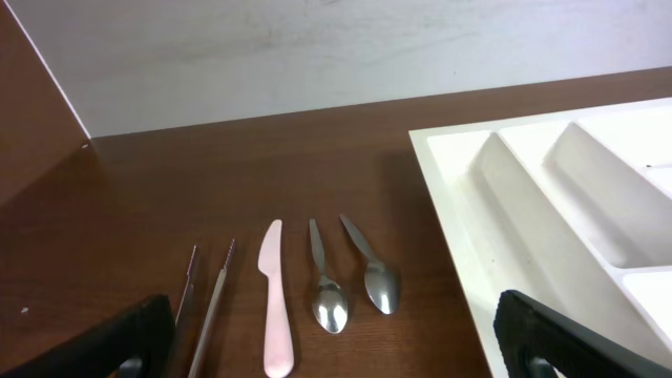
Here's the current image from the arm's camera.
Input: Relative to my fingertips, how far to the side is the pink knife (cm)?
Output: Left 4.2cm
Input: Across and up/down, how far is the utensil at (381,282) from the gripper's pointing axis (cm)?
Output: Right 3.7cm, down 11.9cm
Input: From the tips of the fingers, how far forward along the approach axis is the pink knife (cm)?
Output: 10.1cm
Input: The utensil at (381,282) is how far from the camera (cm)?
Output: 27.9cm
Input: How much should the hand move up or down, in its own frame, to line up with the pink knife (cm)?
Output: Down 14.4cm
